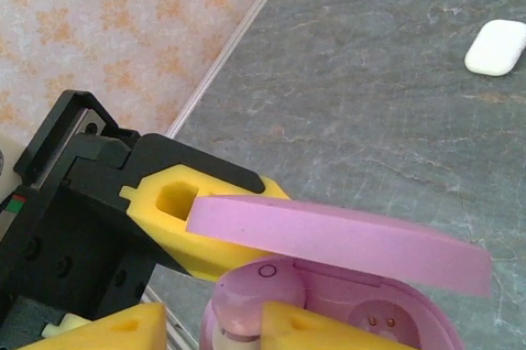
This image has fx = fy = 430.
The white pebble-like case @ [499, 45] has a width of 4.4 centimetres.
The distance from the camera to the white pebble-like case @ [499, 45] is 42.2 centimetres.
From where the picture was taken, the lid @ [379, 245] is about 6.8 centimetres away.
